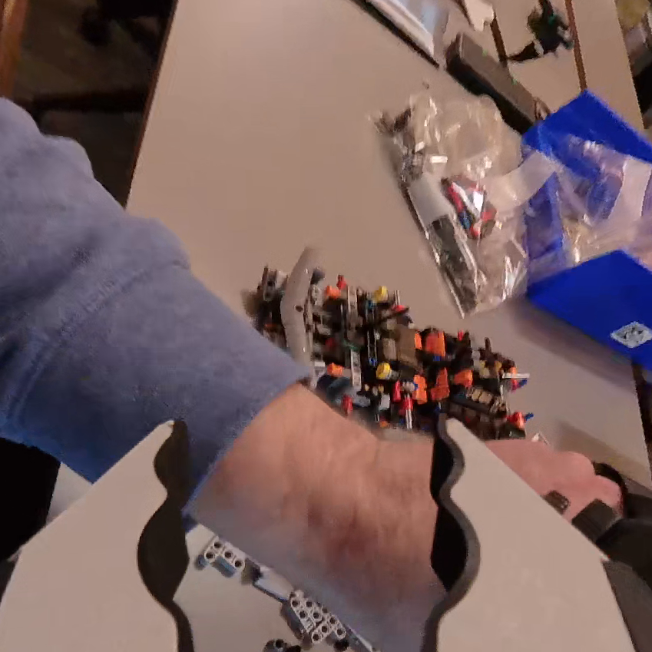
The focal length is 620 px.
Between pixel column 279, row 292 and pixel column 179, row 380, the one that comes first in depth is pixel column 179, row 380.
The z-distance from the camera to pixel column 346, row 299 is 464 millimetres.
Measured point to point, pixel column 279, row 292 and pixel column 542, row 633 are 373 millimetres apart.
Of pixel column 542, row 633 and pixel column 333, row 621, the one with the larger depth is pixel column 333, row 621.
